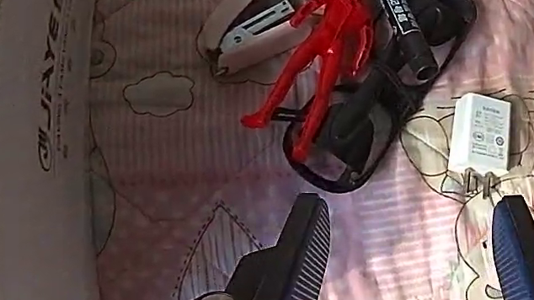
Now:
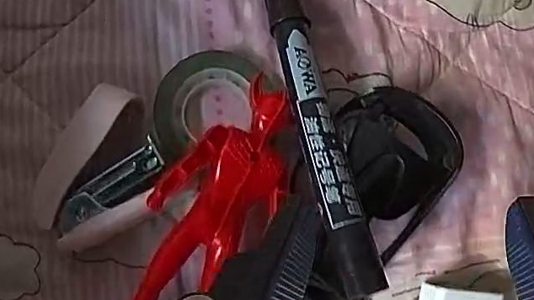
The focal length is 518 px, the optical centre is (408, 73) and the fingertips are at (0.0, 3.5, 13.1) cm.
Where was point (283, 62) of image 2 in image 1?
out of view
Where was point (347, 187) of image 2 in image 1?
[410, 15]
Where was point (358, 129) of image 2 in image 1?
out of view
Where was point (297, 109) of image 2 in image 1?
out of view
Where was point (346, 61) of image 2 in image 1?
out of view
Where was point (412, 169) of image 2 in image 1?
[446, 17]
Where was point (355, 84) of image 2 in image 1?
out of view
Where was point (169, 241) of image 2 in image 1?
[294, 56]
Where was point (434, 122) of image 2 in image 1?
out of view
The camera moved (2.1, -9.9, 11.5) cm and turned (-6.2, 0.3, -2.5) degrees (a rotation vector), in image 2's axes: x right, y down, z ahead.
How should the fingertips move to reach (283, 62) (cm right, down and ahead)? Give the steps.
Same point in image 1: out of view, so can't triangulate
Estimated depth ≈ 18.4 cm
Right of the camera = (x - centre x) * depth / focal length = (283 - 408) * 18.4 / 518 = -4.4 cm
Down from the camera = (y - centre y) * depth / focal length = (62 - 73) * 18.4 / 518 = -0.4 cm
From the fingertips = (right, down, depth) - fingertips = (-4.4, -0.4, 18.4) - (0.0, 3.5, 13.1) = (-4.4, -3.9, 5.3) cm
Would the fingertips close on that exact spot? no
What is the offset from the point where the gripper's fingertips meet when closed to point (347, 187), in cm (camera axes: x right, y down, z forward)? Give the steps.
Same point in image 1: (410, 15)
Lens distortion: small
With the camera's turn undone = (410, 15) rotated by (6.2, -0.3, 2.5) degrees = (411, -43)
Disparity in y = -43 - 187 = -230 px
Pixels from centre = -43 - 73 = -116 px
Depth = (focal length * move down - pixels from centre * move ahead) / disparity = (518 * (-9.9) - (-116) * 11.5) / (-230) = (-5128.2 - (-1334)) / (-230) = -3794.2 / (-230) = 16.5 cm
Right of the camera = (x - centre x) * depth / focal length = (347 - 408) * 16.5 / 518 = -1.9 cm
Down from the camera = (y - centre y) * depth / focal length = (187 - 73) * 16.5 / 518 = 3.6 cm
From the fingertips = (right, down, depth) - fingertips = (-1.9, 3.6, 16.5) - (0.0, 3.5, 13.1) = (-1.9, 0.1, 3.4) cm
Would the fingertips close on that exact spot? no
